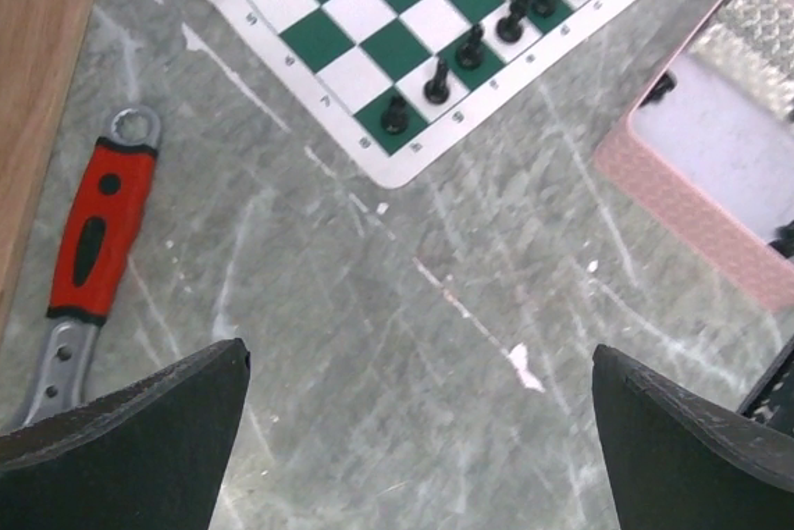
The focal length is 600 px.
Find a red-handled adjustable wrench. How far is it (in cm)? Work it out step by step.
Pixel: (102, 228)
Edges: (57, 261), (118, 281)
Span in pixels = sqrt((118 - 57)^2 + (281 - 261)^2) = 64 px
Real span: about 3.3 cm
Depth = focal length * real span / span in pixels = 600 * 3.3 / 64 = 30.9 cm
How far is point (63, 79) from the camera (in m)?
0.35
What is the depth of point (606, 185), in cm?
41.3
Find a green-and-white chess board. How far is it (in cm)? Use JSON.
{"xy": [346, 15], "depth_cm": 40.6}
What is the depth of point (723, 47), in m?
0.46
